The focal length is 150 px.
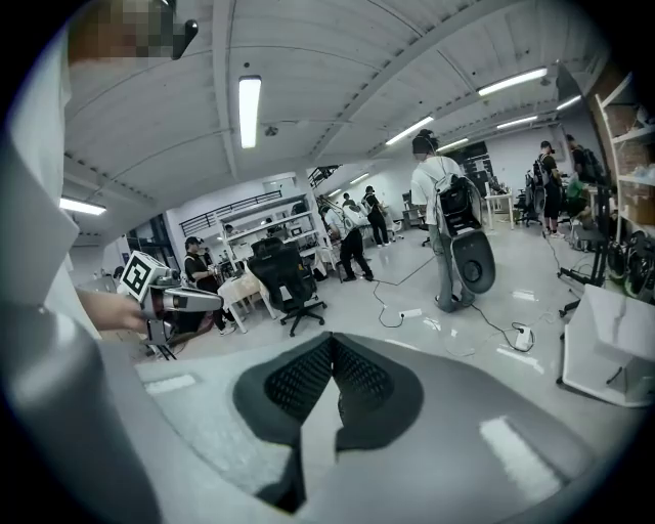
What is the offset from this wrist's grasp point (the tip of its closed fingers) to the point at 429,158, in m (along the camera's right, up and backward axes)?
(0.782, 0.841, -0.852)

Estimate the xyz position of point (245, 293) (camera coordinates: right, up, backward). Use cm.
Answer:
(-119.0, -48.0, -199.4)

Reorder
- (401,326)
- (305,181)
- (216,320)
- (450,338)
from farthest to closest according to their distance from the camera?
(305,181), (216,320), (401,326), (450,338)

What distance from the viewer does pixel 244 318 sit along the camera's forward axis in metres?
2.50

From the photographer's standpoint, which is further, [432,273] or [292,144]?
[292,144]

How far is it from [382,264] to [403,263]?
432mm

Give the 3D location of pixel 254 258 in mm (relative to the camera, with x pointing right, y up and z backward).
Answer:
(-746, 7, -1443)

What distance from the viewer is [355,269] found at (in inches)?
123.58

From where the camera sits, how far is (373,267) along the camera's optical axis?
2.95 meters

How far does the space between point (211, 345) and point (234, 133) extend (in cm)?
328.1

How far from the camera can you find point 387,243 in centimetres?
412.8

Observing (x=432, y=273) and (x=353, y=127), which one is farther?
(x=353, y=127)

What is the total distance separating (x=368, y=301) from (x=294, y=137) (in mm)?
3179

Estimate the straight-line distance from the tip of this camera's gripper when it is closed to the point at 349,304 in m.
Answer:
2.01

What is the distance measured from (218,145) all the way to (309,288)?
269.1 centimetres

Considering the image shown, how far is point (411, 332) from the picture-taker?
1.21m

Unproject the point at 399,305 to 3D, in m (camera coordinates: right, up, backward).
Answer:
(0.792, -0.527, -1.631)

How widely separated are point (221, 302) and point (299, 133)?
130.02 inches

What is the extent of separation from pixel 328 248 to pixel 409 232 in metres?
3.38

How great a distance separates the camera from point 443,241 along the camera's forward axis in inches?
42.92

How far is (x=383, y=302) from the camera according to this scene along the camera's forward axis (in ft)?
5.88

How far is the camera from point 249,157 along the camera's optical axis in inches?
101.09

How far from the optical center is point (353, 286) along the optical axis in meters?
2.50

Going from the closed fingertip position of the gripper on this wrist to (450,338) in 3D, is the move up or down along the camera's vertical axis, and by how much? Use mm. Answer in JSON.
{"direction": "down", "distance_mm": 579}

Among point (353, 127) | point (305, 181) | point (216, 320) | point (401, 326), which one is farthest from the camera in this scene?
point (305, 181)

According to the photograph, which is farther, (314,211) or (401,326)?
(314,211)

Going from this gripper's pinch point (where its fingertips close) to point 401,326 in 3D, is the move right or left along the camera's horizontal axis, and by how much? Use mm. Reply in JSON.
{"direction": "right", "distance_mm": 686}
